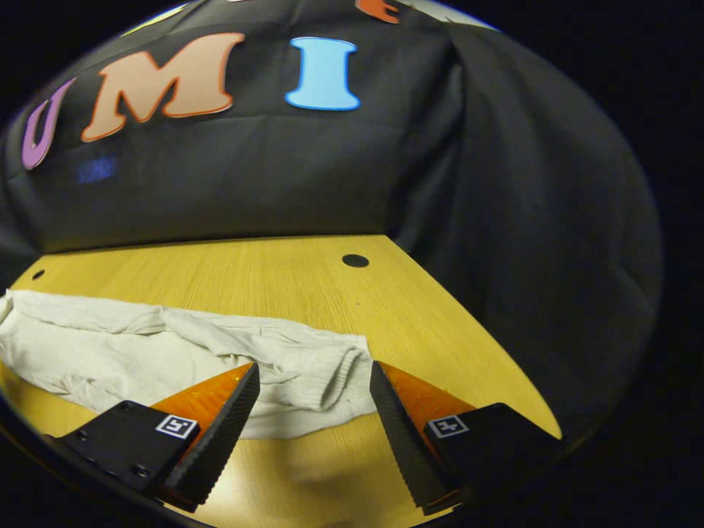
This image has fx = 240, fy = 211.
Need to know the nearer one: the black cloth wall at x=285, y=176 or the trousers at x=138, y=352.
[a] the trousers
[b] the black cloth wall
a
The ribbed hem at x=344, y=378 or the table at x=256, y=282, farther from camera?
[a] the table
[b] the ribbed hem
a
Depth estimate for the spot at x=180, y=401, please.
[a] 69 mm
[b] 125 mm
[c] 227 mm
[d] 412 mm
a
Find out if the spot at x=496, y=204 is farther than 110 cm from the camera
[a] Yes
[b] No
b
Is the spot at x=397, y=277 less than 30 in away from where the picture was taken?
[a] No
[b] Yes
b
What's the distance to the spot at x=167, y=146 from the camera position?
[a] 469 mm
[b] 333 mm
b
